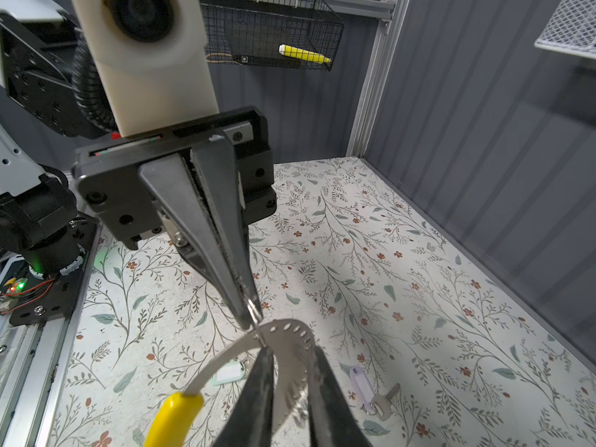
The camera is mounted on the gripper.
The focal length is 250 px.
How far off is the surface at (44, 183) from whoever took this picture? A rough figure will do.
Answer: 33 centimetres
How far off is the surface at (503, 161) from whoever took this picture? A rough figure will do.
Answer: 50 centimetres
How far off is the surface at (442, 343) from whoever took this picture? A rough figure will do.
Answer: 40 centimetres
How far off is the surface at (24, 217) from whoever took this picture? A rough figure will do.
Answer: 31 centimetres
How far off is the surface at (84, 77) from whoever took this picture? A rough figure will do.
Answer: 12 centimetres
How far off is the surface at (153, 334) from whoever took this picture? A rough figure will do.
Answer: 35 centimetres
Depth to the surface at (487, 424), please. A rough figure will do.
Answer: 33 centimetres
